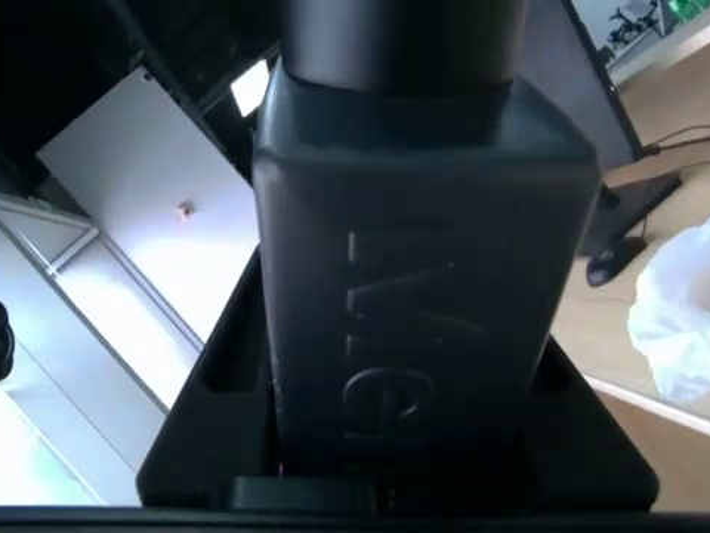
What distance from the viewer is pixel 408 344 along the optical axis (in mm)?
62

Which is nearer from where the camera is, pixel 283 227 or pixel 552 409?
pixel 283 227

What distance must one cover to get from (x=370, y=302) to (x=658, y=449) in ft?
4.421

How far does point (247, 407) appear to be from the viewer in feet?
0.244

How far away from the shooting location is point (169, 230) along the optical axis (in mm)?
3405

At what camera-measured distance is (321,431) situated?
71 mm

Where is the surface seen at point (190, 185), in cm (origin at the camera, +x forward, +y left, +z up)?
(344.8, 120.5, 59.0)

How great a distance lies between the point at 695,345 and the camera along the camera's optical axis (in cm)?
37.9

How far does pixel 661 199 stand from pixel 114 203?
3444 millimetres

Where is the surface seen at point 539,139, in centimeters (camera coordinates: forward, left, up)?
(5.2, -2.0, 1.4)

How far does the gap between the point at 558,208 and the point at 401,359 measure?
0.086ft

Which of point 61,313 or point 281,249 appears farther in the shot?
point 61,313

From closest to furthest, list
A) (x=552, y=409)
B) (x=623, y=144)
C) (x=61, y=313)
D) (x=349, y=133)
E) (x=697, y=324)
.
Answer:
(x=349, y=133), (x=552, y=409), (x=697, y=324), (x=623, y=144), (x=61, y=313)

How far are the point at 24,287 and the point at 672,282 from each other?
2479 mm

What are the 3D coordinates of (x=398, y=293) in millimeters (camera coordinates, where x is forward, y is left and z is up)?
(57, -5, -3)

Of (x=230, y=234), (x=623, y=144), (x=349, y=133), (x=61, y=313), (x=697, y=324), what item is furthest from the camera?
(x=230, y=234)

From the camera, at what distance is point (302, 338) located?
0.061 metres

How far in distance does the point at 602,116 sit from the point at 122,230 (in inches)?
132.43

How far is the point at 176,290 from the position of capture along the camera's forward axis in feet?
11.065

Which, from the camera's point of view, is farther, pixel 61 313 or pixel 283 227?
pixel 61 313

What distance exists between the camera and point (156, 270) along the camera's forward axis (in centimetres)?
336.8

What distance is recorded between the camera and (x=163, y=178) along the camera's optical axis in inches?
135.00
